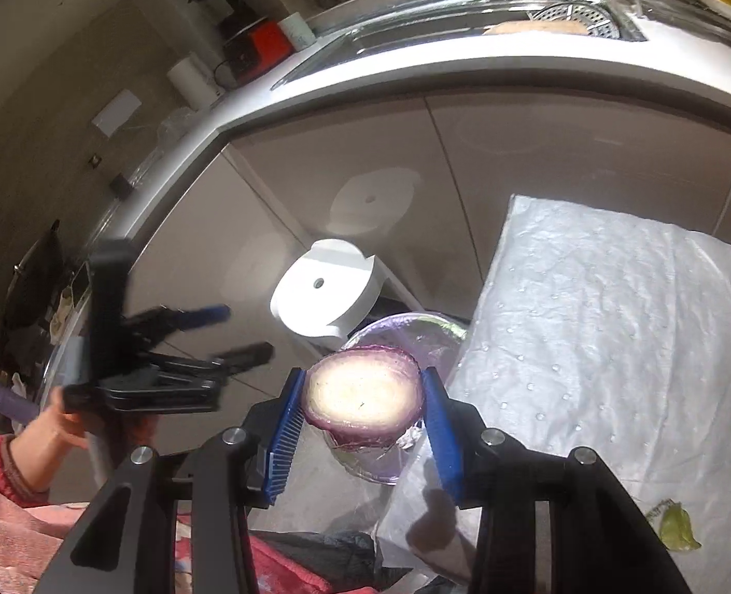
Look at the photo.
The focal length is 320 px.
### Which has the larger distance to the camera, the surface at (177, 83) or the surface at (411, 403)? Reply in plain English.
Looks like the surface at (177, 83).

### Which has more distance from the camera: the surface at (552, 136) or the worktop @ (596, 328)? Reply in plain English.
Looks like the surface at (552, 136).

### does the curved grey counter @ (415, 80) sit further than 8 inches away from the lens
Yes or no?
Yes

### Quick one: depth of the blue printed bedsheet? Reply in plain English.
I don't see the blue printed bedsheet anywhere in the frame.

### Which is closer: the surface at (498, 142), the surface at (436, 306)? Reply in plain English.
The surface at (498, 142) sits closer.

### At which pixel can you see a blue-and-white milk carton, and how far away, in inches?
I can't find the blue-and-white milk carton in this picture.

